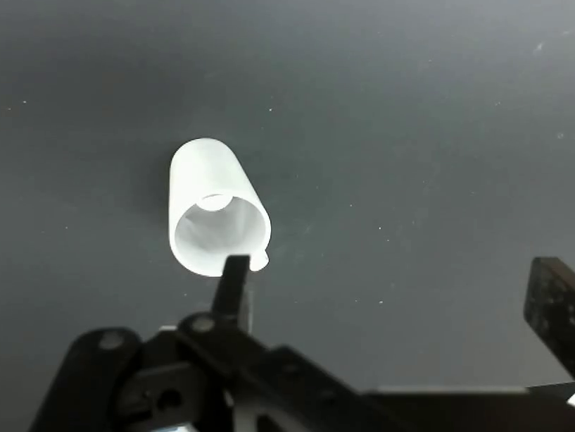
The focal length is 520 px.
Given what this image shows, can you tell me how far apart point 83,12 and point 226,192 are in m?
0.198

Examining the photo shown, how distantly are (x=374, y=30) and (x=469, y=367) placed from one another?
601mm

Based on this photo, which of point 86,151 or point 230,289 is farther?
point 86,151

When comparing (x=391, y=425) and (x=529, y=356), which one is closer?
(x=391, y=425)

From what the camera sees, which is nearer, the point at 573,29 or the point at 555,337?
the point at 555,337

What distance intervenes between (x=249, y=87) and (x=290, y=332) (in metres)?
0.350

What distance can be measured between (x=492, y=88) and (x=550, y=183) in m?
0.187

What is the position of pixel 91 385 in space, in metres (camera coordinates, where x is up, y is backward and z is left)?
(-0.031, -0.095, 0.036)

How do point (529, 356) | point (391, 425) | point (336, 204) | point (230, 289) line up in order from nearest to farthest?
point (391, 425) < point (230, 289) < point (336, 204) < point (529, 356)

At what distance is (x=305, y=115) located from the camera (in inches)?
21.33

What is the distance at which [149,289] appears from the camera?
1.995 feet

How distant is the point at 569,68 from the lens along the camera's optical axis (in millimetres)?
592

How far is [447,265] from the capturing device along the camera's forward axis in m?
0.716

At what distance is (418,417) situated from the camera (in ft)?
0.290

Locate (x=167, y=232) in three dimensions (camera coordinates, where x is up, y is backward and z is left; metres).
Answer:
(-0.019, -0.574, 0.132)

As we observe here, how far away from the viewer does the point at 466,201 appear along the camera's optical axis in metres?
0.662

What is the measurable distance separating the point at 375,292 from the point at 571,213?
0.991ft

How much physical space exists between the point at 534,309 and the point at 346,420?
0.101m

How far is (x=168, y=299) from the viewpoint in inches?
24.51

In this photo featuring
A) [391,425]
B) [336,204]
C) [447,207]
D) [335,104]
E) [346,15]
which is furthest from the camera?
[447,207]

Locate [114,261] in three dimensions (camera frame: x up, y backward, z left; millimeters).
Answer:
(-50, -576, 192)

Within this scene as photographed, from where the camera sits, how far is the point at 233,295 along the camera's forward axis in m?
0.130

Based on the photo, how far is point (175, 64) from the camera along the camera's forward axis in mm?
481
